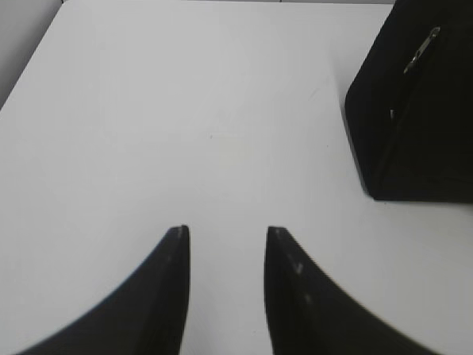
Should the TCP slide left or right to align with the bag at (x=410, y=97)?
Right

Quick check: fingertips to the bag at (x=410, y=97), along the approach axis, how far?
9 in

